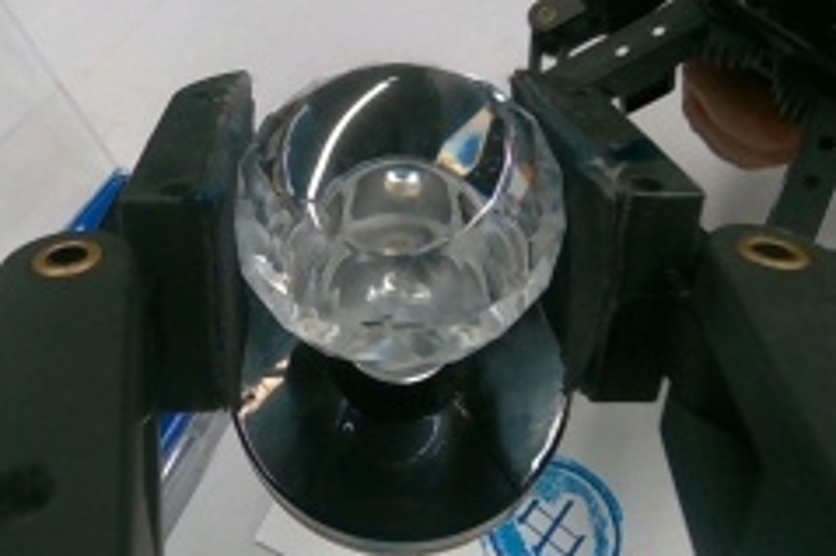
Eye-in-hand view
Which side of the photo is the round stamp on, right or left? Right
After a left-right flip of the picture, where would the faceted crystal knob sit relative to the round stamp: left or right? Right
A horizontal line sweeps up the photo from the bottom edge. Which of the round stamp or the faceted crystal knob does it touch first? The round stamp
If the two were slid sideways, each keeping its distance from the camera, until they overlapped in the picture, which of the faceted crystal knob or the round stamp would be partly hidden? The round stamp
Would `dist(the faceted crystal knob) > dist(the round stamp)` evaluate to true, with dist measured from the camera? No
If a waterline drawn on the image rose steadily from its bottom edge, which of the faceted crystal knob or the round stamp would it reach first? The round stamp
